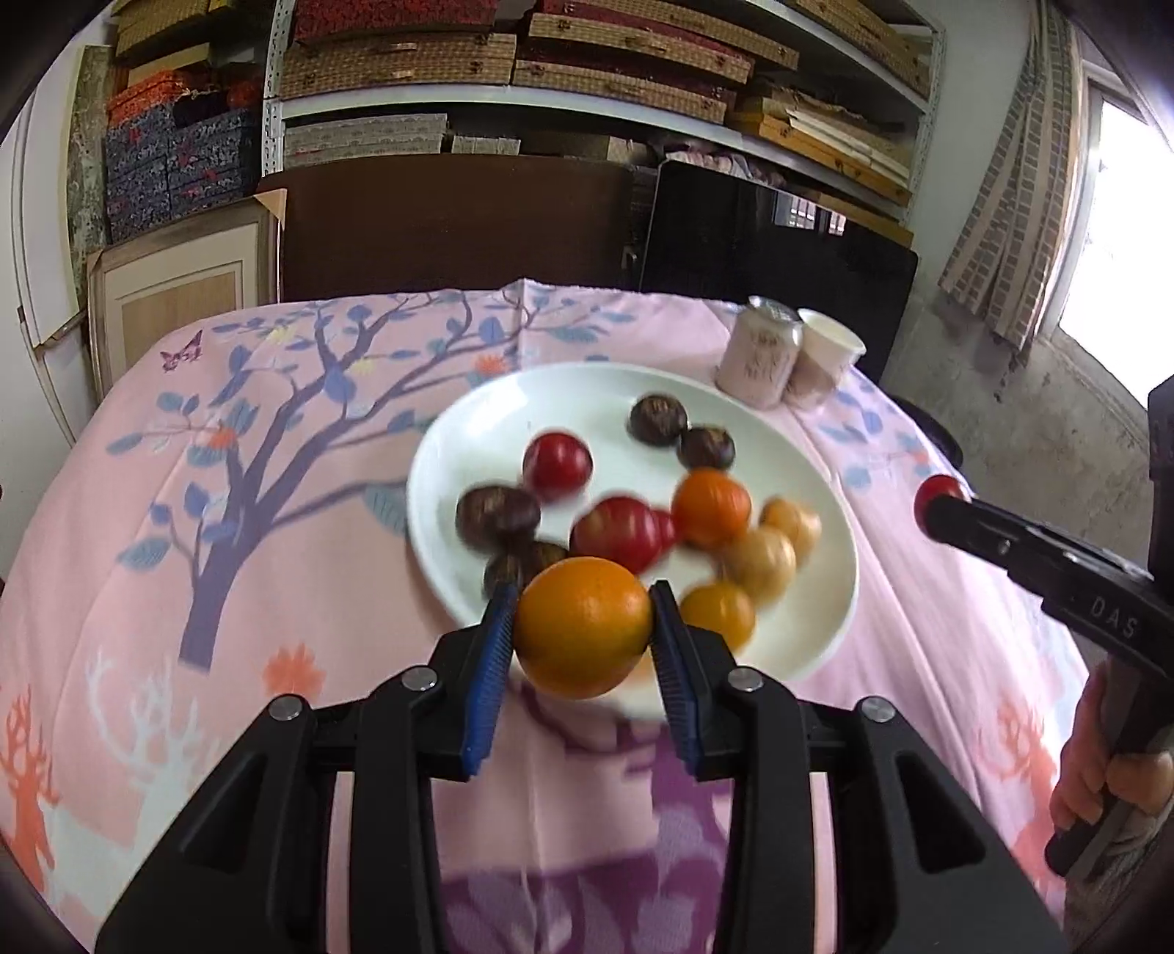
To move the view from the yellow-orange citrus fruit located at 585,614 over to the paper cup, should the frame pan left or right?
right

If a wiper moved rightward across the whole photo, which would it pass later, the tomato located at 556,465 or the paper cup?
the paper cup

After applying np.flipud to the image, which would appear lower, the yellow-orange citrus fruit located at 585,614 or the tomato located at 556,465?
the tomato

